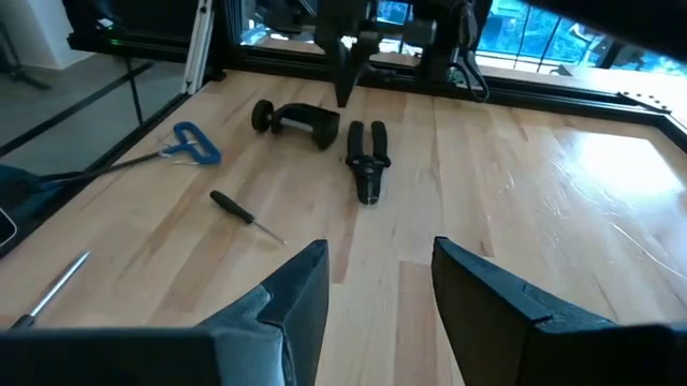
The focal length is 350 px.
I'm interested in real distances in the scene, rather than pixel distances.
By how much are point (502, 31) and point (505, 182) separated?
3322 mm

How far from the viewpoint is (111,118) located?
1909mm

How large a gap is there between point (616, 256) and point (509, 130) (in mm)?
236

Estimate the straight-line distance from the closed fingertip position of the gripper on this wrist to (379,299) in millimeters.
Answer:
178

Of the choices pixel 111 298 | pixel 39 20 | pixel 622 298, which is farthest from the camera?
pixel 39 20

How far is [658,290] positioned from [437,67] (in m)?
0.405

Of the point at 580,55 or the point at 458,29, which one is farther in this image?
the point at 580,55

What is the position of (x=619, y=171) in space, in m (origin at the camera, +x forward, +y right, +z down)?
(0.448, 0.351, -0.031)

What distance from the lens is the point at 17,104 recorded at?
193.2 centimetres

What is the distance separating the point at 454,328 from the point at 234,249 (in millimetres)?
249

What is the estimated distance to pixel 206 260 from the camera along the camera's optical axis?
11.43 inches

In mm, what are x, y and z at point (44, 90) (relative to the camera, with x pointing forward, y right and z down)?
(2072, -1841, -626)

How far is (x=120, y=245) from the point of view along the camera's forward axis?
295 millimetres

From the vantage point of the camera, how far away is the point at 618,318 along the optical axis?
10.93 inches

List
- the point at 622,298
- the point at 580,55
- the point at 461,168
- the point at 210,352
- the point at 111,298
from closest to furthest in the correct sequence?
the point at 210,352 → the point at 111,298 → the point at 622,298 → the point at 461,168 → the point at 580,55

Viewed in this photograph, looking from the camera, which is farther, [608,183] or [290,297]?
[608,183]

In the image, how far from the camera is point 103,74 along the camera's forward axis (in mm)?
2312

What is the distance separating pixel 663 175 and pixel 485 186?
25.7cm

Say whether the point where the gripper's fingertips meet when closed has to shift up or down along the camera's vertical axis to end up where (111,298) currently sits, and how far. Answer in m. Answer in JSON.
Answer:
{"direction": "down", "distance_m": 0.059}

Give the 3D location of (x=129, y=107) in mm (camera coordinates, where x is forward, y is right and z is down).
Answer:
(2005, -1285, -505)

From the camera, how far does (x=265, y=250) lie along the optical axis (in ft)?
0.994

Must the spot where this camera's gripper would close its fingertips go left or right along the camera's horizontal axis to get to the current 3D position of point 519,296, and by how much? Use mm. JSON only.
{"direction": "right", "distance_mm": 22}

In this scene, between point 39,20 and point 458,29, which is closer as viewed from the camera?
point 458,29

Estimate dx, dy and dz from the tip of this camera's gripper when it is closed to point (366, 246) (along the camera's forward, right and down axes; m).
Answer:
(0.207, 0.005, 0.028)

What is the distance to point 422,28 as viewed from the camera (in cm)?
34.5

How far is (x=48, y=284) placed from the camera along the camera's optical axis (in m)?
0.261

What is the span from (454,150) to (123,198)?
0.380m
